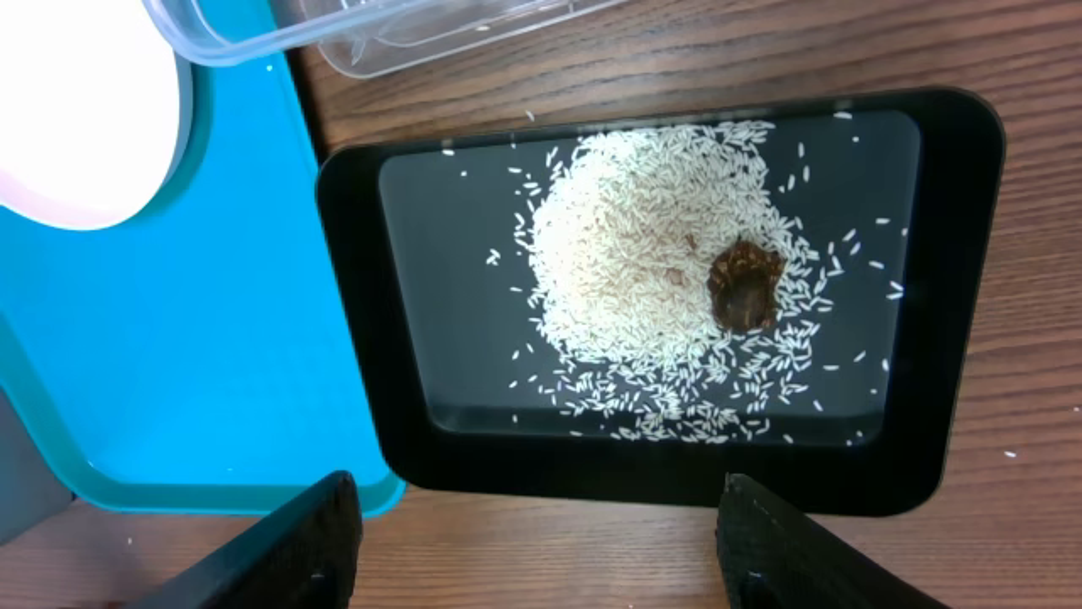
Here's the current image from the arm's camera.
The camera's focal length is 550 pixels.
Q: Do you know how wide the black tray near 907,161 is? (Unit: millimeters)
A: 192
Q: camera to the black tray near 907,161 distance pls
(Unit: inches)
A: 8.9
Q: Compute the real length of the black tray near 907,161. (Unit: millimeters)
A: 273
